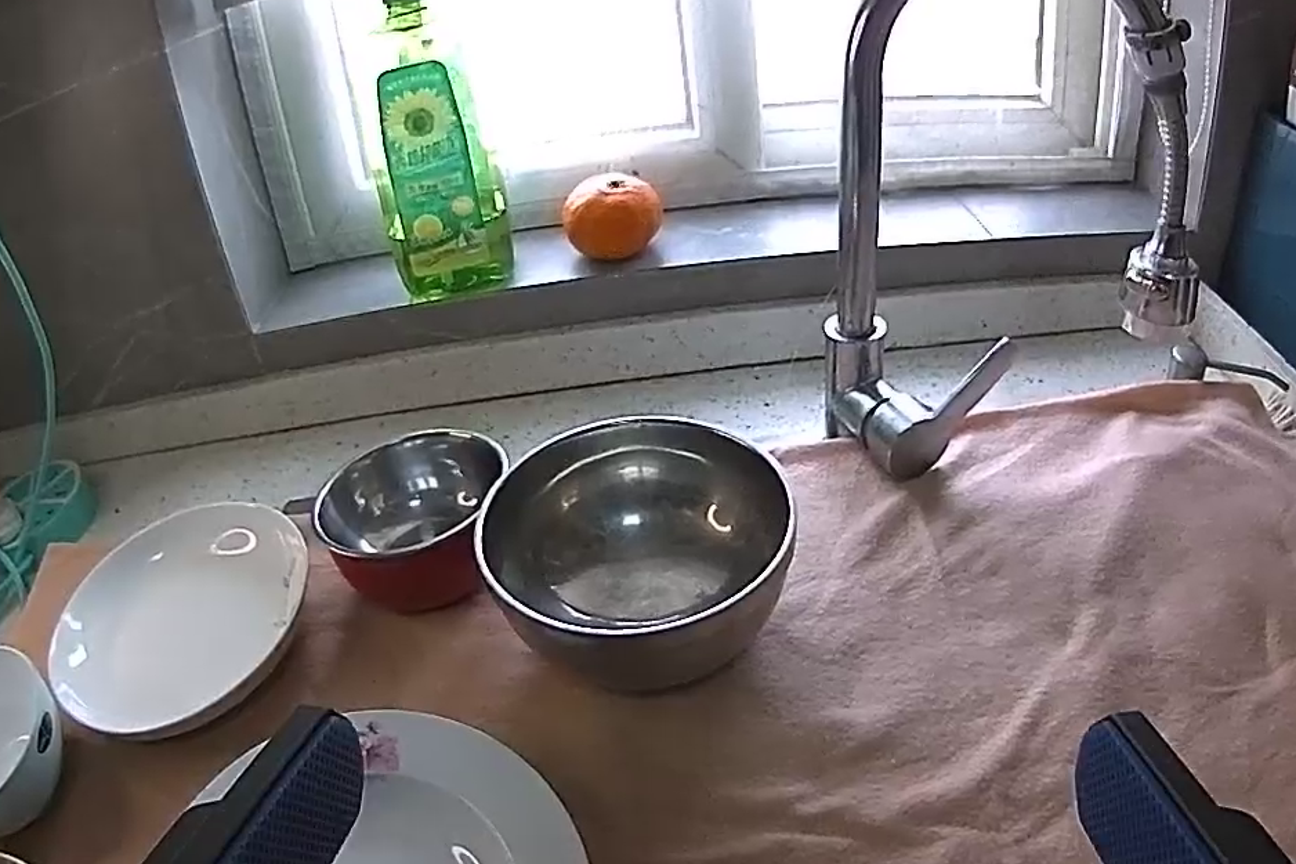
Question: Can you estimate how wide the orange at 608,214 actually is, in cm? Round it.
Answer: About 8 cm across.

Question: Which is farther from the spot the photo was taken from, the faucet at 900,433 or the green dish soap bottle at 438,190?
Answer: The green dish soap bottle is the more distant one.

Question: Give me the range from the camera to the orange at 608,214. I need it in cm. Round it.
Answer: Looks like 60 cm.

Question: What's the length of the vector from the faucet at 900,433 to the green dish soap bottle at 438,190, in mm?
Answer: 354 mm

